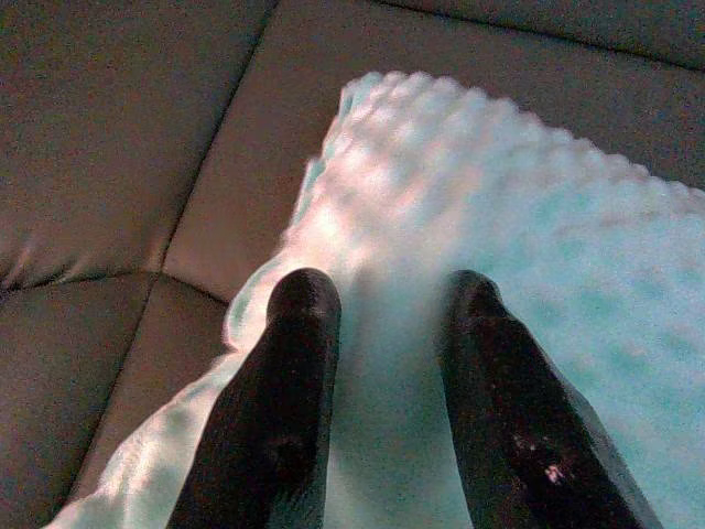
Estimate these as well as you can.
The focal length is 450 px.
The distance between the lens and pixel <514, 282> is 12 centimeters.
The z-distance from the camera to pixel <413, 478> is 9 centimeters.
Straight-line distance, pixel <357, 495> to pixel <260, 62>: 33 centimeters.
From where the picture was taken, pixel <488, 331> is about 7 centimeters away.
